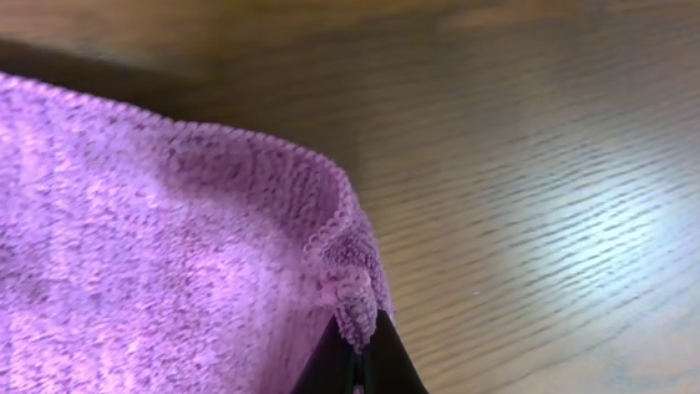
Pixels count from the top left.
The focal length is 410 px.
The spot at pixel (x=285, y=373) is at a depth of 137 mm.
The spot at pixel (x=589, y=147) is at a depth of 173 mm.
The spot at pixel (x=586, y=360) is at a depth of 210 mm.
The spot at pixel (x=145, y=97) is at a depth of 112 mm.
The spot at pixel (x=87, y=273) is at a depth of 116 mm.
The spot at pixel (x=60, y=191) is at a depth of 109 mm.
